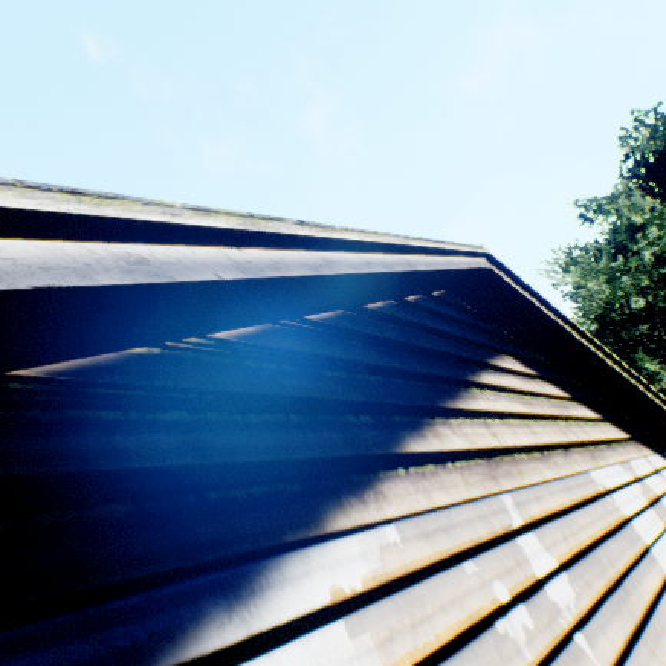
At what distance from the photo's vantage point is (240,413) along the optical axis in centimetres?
190

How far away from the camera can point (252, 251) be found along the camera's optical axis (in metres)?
1.65

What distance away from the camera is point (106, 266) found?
3.60 feet

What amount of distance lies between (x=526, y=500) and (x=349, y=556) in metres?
1.85

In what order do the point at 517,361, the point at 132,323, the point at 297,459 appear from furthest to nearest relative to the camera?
the point at 517,361 → the point at 297,459 → the point at 132,323

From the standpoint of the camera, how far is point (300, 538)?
171 cm

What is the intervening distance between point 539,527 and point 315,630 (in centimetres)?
207

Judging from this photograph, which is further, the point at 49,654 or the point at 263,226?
the point at 263,226

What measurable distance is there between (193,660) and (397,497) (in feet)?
3.99

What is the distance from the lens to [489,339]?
17.4 ft

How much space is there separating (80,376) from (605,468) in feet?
17.0

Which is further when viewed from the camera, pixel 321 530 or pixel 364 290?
pixel 364 290

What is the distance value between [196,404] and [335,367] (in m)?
1.00

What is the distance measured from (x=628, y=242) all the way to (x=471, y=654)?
75.8 meters

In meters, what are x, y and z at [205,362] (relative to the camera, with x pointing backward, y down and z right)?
(-1.94, 0.12, -0.51)

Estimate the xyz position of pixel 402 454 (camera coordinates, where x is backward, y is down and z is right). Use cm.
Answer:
(-253, 61, 35)

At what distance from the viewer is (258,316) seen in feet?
7.45

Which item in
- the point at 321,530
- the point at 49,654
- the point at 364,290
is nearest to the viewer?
the point at 49,654

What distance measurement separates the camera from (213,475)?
5.31 feet

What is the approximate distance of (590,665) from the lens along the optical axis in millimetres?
2489

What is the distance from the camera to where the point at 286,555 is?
5.34ft

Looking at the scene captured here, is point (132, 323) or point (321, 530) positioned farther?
point (321, 530)

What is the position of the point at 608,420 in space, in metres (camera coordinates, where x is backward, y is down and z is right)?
(-6.88, 1.18, 3.76)
